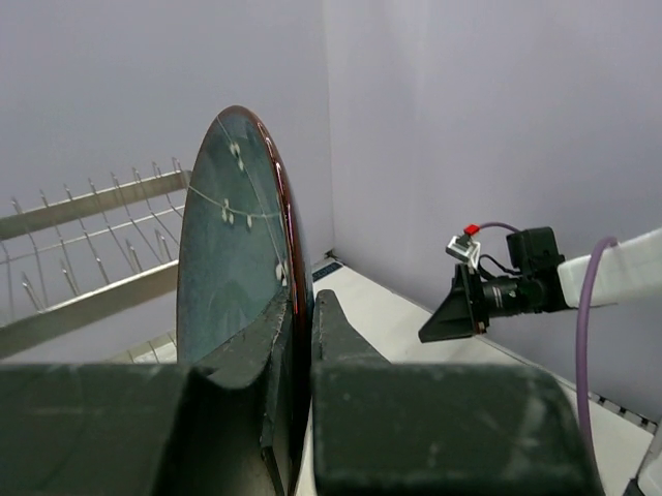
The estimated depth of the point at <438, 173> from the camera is 76.5 cm.
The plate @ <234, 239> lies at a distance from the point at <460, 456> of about 20.2 cm.
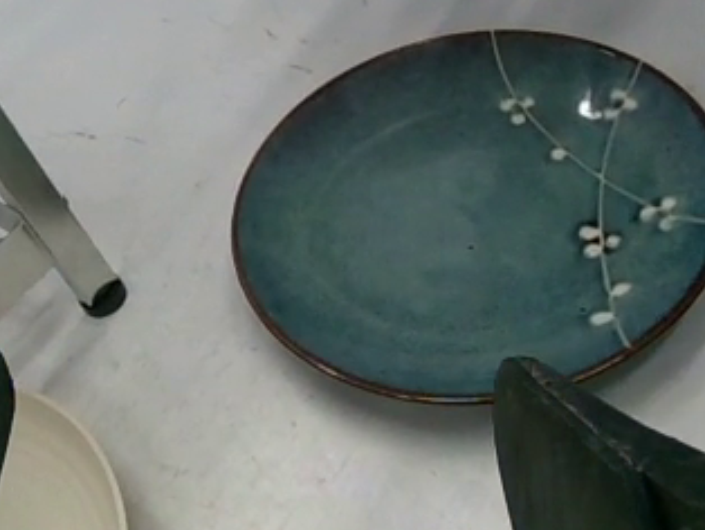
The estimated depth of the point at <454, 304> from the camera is 37.6 cm.
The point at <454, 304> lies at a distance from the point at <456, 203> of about 5.7 cm.
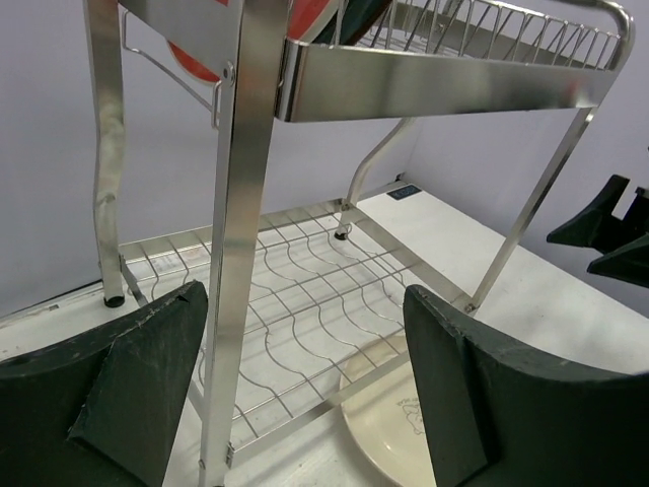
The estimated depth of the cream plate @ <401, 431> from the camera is 42.8 cm.
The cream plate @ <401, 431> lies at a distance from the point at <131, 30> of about 51.1 cm.
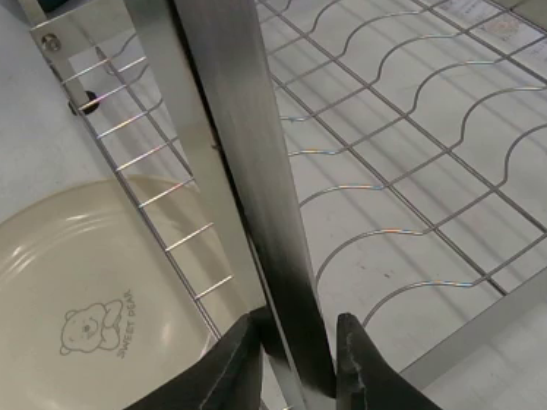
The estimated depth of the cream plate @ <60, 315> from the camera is 34.9 cm.
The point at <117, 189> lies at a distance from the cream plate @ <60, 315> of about 9.1 cm.
